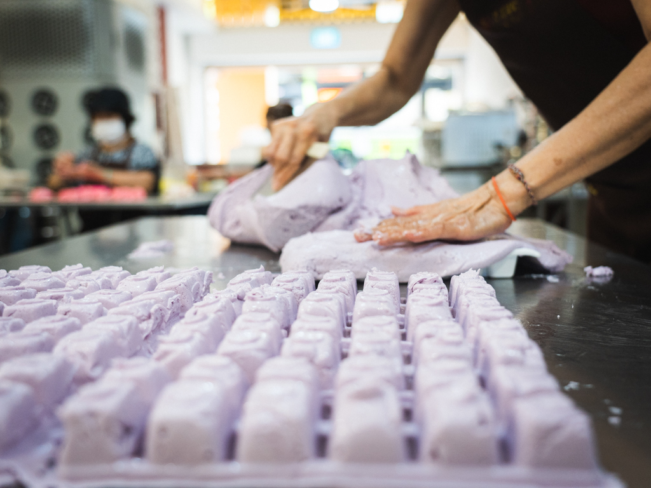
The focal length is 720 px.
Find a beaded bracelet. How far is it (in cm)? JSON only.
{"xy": [522, 182], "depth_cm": 75.5}
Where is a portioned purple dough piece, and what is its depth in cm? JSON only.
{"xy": [395, 255], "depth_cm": 76.7}
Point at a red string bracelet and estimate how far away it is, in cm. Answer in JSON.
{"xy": [502, 198], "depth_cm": 75.9}
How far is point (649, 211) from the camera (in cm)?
99.5
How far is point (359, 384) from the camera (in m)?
0.452
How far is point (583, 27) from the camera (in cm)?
88.1
